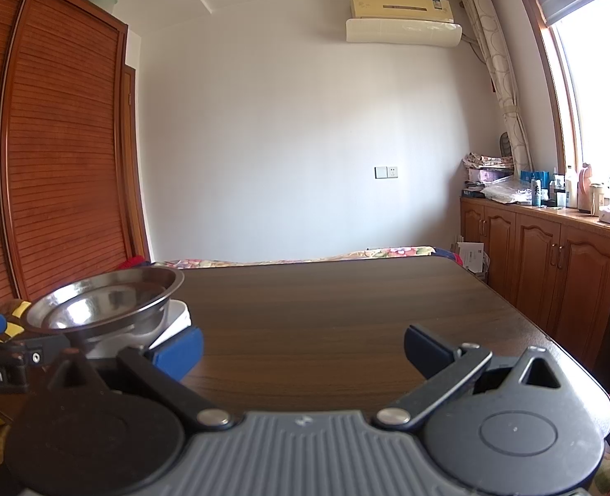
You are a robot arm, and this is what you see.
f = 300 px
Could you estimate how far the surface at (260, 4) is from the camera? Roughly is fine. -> 1.9 meters from the camera.
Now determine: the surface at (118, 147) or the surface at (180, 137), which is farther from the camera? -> The surface at (180, 137) is further away.
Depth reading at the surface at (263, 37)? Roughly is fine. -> Close to 2.0 meters.
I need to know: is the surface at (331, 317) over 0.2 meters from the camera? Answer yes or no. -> Yes
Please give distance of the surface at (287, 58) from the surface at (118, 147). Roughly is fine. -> That's roughly 1.4 meters.
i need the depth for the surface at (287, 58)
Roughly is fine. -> Maybe 2.0 meters.
